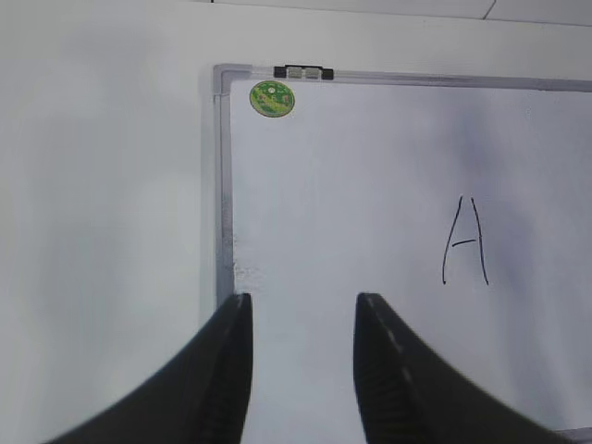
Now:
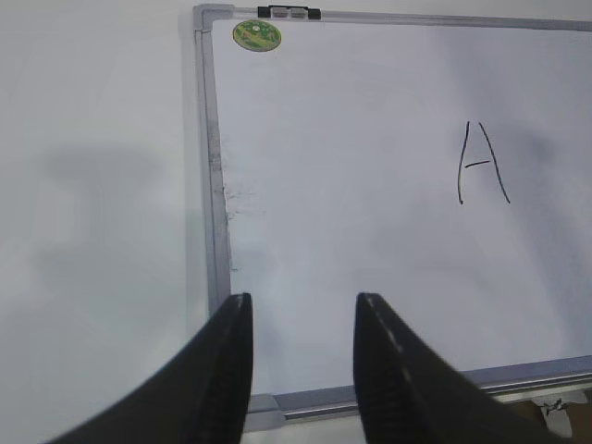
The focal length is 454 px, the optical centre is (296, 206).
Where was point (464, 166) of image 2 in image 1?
[452, 244]
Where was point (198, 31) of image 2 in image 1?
[217, 96]
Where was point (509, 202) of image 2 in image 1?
[487, 283]
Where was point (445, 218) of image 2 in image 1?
[427, 298]
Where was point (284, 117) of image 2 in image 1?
[291, 190]
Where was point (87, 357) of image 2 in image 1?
hidden
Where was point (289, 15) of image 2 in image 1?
[303, 75]
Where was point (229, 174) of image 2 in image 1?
[239, 249]
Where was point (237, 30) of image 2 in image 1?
[254, 92]
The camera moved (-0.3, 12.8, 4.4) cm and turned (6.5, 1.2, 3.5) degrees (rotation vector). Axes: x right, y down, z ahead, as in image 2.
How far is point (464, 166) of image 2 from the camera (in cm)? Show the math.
Same point in image 1: (452, 244)
Lens distortion: small
Corrected for the turn = (452, 244) rotated by (-6.5, -1.2, -3.5) degrees = (447, 287)
Disparity in y = 287 − 166 = 121 px
Pixels from centre = 287 − 206 = 81 px
Depth = (focal length × move down − pixels from centre × move ahead) ÷ disparity = (454 × 12.8 − 81 × 4.4) ÷ 121 = (5811.2 − 356.4) ÷ 121 = 5454.8 ÷ 121 = 45.1 cm
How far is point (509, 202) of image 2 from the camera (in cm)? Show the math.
Same point in image 1: (487, 283)
Lens distortion: small
Corrected for the turn = (487, 283) rotated by (-6.5, -1.2, -3.5) degrees = (486, 324)
Disparity in y = 324 − 202 = 122 px
Pixels from centre = 324 − 206 = 118 px
Depth = (focal length × move down − pixels from centre × move ahead) ÷ disparity = (454 × 12.8 − 118 × 4.4) ÷ 122 = (5811.2 − 519.2) ÷ 122 = 5292 ÷ 122 = 43.4 cm
